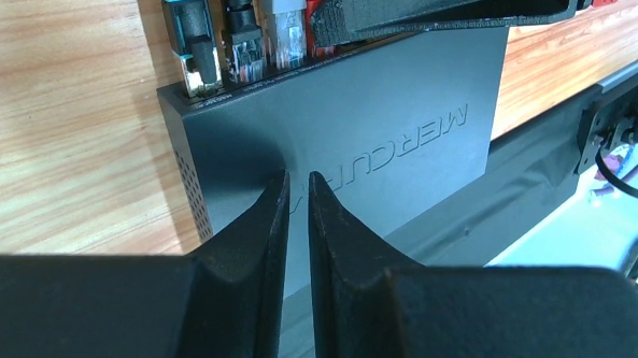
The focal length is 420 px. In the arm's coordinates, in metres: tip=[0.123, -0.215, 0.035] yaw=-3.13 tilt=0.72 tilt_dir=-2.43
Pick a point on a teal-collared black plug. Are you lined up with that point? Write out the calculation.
Teal-collared black plug: pixel (184, 1)
Spot straight below the gripper: (259, 151)
Gap right in the image ≈ -0.030 m
Gap up in the image ≈ 0.063 m
Image right, in the arm's axes = (cos(yaw), sin(yaw)) = (cos(-3.13), sin(-3.13)) = (-1.000, -0.012)
Image up, in the arm's axes = (-sin(yaw), cos(yaw)) = (0.012, -1.000)
Move = gap right × image right + gap up × image up = -0.030 × (-1.000, -0.012) + 0.063 × (0.012, -1.000) = (0.031, -0.063) m
New position = tip + move = (0.123, -0.215) + (0.031, -0.063) = (0.154, -0.278) m
Distance to move = √(0.031² + (-0.063)²) = 0.070 m
Lined up (within 0.02 m)? 0.070 ≥ 0.02, so no
